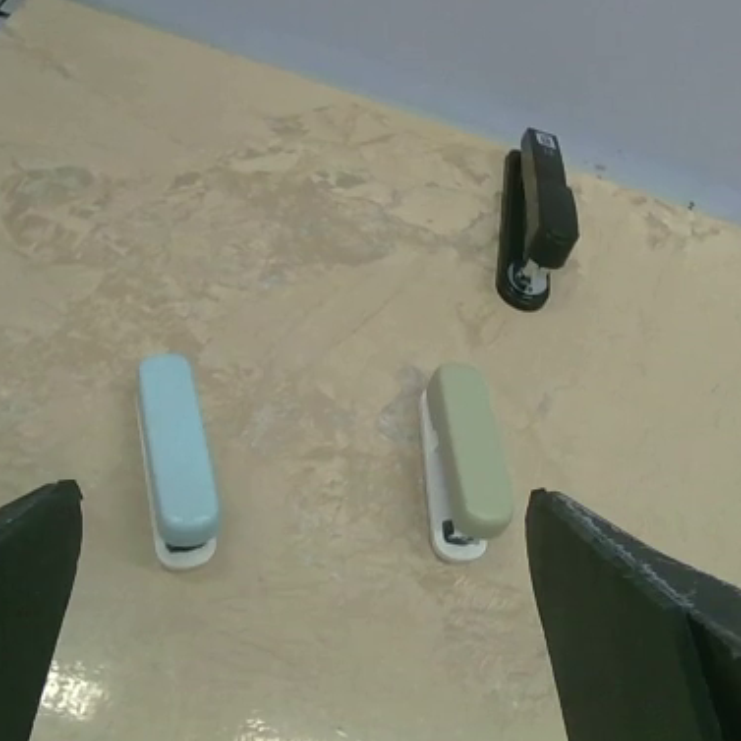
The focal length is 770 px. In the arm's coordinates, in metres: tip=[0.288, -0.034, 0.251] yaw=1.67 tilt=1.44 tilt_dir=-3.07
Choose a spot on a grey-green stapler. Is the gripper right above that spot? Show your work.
Grey-green stapler: pixel (468, 456)
Going straight down, the gripper lands at: (214, 730)
Offset right in the image ≈ 0.114 m
Offset up in the image ≈ 0.125 m
Image right, in the arm's axes = (cos(yaw), sin(yaw)) = (cos(1.67), sin(1.67)) = (-0.099, 0.995)
Image up, in the arm's axes = (-sin(yaw), cos(yaw)) = (-0.995, -0.099)
Move = offset right · image right + offset up · image up = 0.114 · (-0.099, 0.995) + 0.125 · (-0.995, -0.099) = (-0.136, 0.101) m
Target = tip + move = (0.288, -0.034) + (-0.136, 0.101) = (0.152, 0.067) m
Distance to move = √((-0.136)² + 0.101²) = 0.169 m
Lined up (within 0.02 m)? 0.169 ≥ 0.02, so no
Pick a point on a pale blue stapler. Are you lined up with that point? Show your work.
Pale blue stapler: pixel (177, 460)
Going straight down, the gripper lands at: (214, 730)
Offset right in the image ≈ -0.030 m
Offset up in the image ≈ 0.106 m
Image right, in the arm's axes = (cos(yaw), sin(yaw)) = (cos(1.67), sin(1.67)) = (-0.099, 0.995)
Image up, in the arm's axes = (-sin(yaw), cos(yaw)) = (-0.995, -0.099)
Move = offset right · image right + offset up · image up = -0.030 · (-0.099, 0.995) + 0.106 · (-0.995, -0.099) = (-0.102, -0.040) m
Target = tip + move = (0.288, -0.034) + (-0.102, -0.040) = (0.186, -0.074) m
Distance to move = √((-0.102)² + (-0.040)²) = 0.110 m
Lined up (within 0.02 m)? 0.110 ≥ 0.02, so no
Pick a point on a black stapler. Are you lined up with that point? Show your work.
Black stapler: pixel (537, 221)
Going straight down, the gripper lands at: (214, 730)
Offset right in the image ≈ 0.172 m
Offset up in the image ≈ 0.291 m
Image right, in the arm's axes = (cos(yaw), sin(yaw)) = (cos(1.67), sin(1.67)) = (-0.099, 0.995)
Image up, in the arm's axes = (-sin(yaw), cos(yaw)) = (-0.995, -0.099)
Move = offset right · image right + offset up · image up = 0.172 · (-0.099, 0.995) + 0.291 · (-0.995, -0.099) = (-0.307, 0.142) m
Target = tip + move = (0.288, -0.034) + (-0.307, 0.142) = (-0.019, 0.108) m
Distance to move = √((-0.307)² + 0.142²) = 0.338 m
Lined up (within 0.02 m)? 0.338 ≥ 0.02, so no
